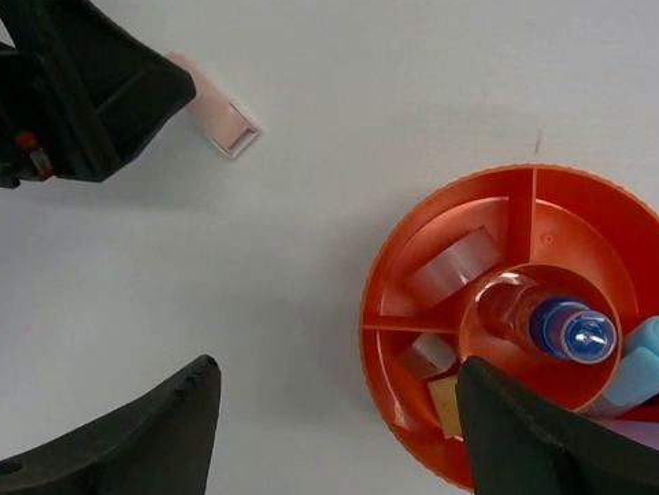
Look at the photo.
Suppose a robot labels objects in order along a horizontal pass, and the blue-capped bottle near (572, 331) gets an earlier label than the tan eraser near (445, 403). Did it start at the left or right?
Right.

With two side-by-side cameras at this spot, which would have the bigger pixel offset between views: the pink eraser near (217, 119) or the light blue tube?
The light blue tube.

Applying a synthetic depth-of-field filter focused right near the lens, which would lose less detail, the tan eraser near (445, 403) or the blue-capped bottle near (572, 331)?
The blue-capped bottle.

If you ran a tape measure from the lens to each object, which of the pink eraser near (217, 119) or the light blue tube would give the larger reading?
The pink eraser.

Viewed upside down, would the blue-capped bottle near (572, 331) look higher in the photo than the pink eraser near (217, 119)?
Yes.

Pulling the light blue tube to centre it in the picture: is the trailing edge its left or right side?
Right.

